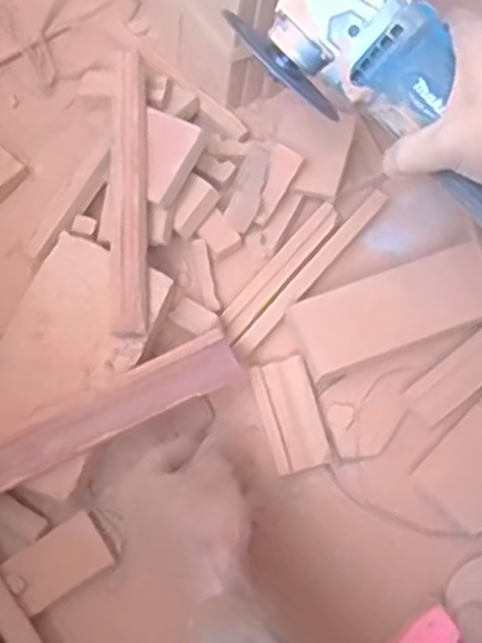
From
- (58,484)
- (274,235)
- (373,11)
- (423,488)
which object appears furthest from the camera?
(274,235)

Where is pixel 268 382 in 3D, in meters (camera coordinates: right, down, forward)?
(0.021, 0.049, 0.594)

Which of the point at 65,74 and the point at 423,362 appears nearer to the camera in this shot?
the point at 423,362

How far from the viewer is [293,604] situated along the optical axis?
55.9cm

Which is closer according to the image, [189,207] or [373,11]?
[373,11]

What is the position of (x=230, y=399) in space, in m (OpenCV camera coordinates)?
(-0.009, 0.063, 0.607)

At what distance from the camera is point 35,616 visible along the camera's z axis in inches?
20.71

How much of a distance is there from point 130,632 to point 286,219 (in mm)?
354

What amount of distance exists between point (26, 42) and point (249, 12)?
0.238 m

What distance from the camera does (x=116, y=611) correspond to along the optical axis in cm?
54.3

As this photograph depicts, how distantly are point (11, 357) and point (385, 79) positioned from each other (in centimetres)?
31.6

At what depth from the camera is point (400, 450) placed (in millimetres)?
596

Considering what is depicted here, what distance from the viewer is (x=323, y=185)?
649 mm

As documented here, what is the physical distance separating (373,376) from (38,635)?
1.067 ft

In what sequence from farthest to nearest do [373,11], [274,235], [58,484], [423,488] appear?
[274,235] > [423,488] > [58,484] > [373,11]

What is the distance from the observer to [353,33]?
469 mm

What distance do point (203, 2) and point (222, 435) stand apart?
335 mm

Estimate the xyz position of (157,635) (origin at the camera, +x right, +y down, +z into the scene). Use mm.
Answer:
(-62, 234, 544)

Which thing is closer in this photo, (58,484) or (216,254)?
(58,484)

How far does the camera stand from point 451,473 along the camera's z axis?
0.591 m

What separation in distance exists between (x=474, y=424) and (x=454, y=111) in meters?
0.255

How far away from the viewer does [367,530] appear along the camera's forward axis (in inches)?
22.93

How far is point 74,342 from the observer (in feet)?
1.865
